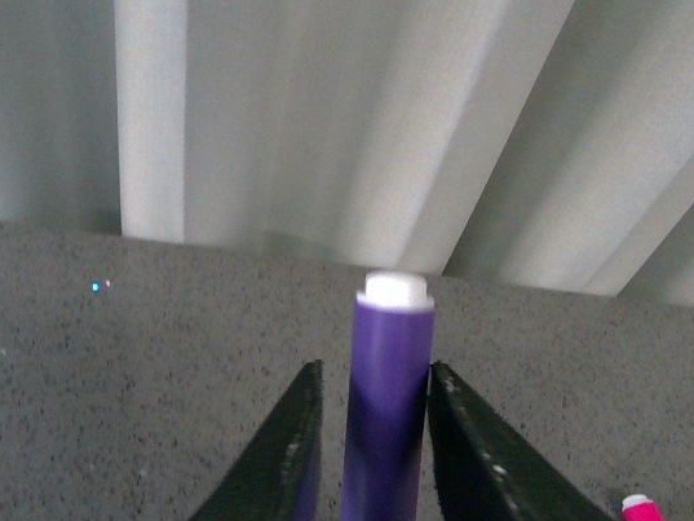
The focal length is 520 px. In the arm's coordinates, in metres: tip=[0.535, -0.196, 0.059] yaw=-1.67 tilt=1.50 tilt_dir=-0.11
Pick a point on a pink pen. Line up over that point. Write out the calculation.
Pink pen: at (641, 515)
Where the gripper would land: (369, 382)
Gap right in the image ≈ 0.184 m
Gap up in the image ≈ 0.072 m (measured in the arm's xy plane; from this camera angle, the point appears below the landing spot)
Image right, in the arm's axes = (cos(yaw), sin(yaw)) = (cos(-1.67), sin(-1.67)) = (-0.099, -0.995)
Image up, in the arm's axes = (-sin(yaw), cos(yaw)) = (0.995, -0.099)
Move = gap right × image right + gap up × image up = 0.184 × (-0.099, -0.995) + 0.072 × (0.995, -0.099) = (0.053, -0.190) m
Goal = tip + move = (0.535, -0.196) + (0.053, -0.190) = (0.588, -0.386) m
Length of the move = √(0.053² + (-0.190)²) = 0.197 m
Lined up to begin with (within 0.02 m)? 0.197 ≥ 0.02, so no
